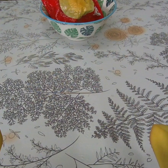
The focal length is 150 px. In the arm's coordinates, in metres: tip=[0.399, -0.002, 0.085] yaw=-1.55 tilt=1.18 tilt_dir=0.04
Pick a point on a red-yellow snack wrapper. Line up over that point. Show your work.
Red-yellow snack wrapper: pixel (71, 3)
Spot straight below the gripper: (79, 160)
Gap right in the picture ≈ -0.002 m
Gap up in the picture ≈ 0.217 m
Picture right, in the arm's axes = (cos(yaw), sin(yaw)) = (cos(-1.55), sin(-1.55)) = (0.021, -1.000)
Picture up, in the arm's axes = (-sin(yaw), cos(yaw)) = (1.000, 0.021)
Move = gap right × picture right + gap up × picture up = -0.002 × (0.021, -1.000) + 0.217 × (1.000, 0.021) = (0.217, 0.007) m
Goal = tip + move = (0.399, -0.002) + (0.217, 0.007) = (0.616, 0.005) m
Length of the move = √(0.217² + 0.007²) = 0.217 m
Lined up before the move (within 0.02 m)? 0.217 ≥ 0.02, so no
